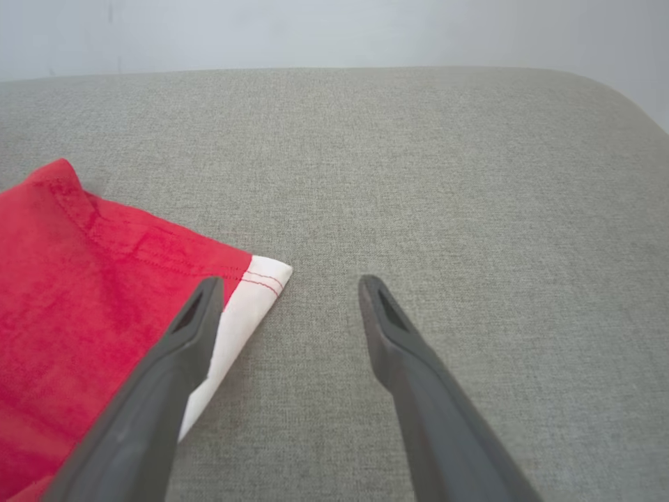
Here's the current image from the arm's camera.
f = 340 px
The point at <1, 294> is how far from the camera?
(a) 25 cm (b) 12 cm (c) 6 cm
(b)
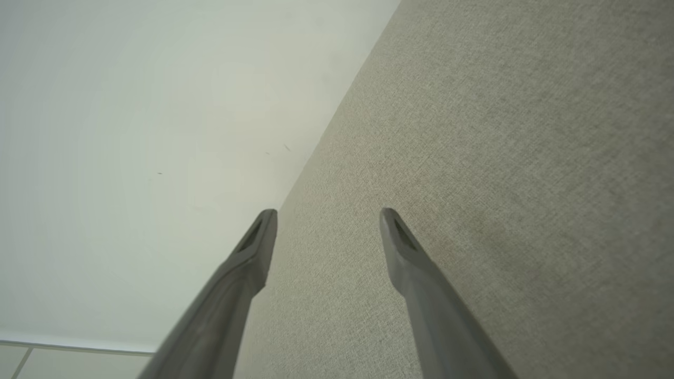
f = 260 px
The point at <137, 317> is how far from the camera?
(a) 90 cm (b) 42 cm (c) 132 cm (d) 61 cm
(a)
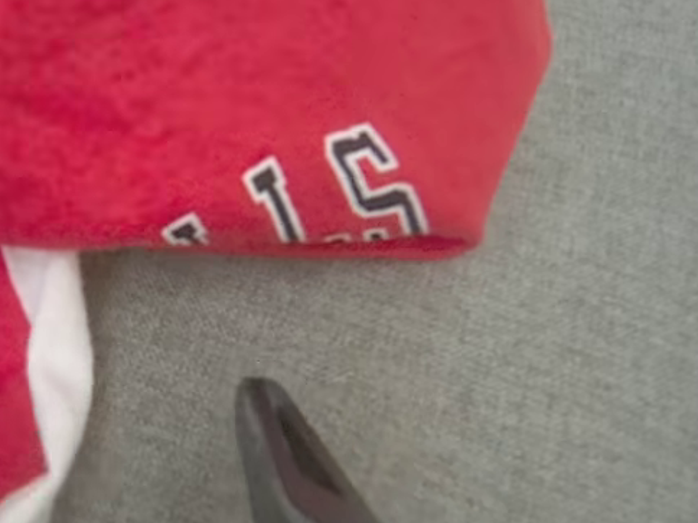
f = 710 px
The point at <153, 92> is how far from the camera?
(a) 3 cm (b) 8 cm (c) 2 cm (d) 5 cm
(b)
